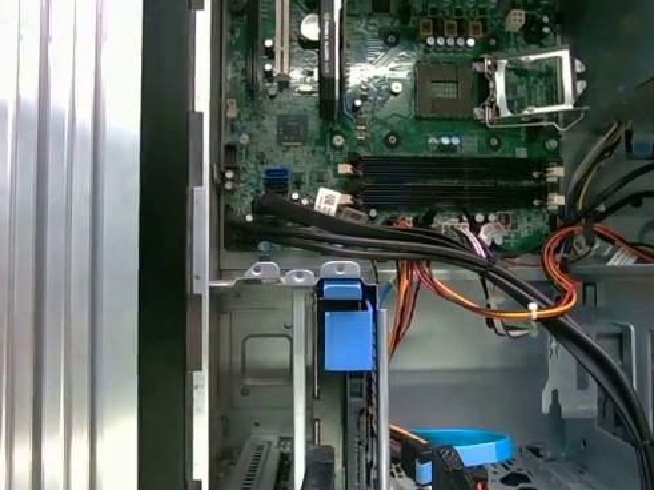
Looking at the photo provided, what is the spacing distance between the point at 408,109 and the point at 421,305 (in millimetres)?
144

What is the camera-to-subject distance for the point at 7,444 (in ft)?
1.247

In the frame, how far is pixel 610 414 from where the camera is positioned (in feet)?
1.033

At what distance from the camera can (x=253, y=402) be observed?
0.380 m

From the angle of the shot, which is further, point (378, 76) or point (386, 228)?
point (378, 76)

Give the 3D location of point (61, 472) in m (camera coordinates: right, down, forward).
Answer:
(-0.188, 0.161, 0.379)

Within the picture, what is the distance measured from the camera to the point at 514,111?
14.92 inches

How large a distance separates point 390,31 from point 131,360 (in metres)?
0.303

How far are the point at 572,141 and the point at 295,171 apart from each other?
21.1cm

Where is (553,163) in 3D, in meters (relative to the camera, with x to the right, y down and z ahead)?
(0.163, -0.059, 0.370)

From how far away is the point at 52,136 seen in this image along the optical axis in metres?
0.393

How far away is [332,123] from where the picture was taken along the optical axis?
0.378 m

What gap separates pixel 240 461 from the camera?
1.081 feet

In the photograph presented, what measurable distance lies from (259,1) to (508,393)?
339 millimetres

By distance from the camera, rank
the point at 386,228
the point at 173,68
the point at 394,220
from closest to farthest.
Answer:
the point at 173,68
the point at 386,228
the point at 394,220

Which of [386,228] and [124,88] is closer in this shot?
[386,228]

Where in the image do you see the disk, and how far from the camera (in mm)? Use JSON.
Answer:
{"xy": [346, 341], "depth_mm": 231}

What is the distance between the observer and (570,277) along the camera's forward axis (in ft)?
1.162
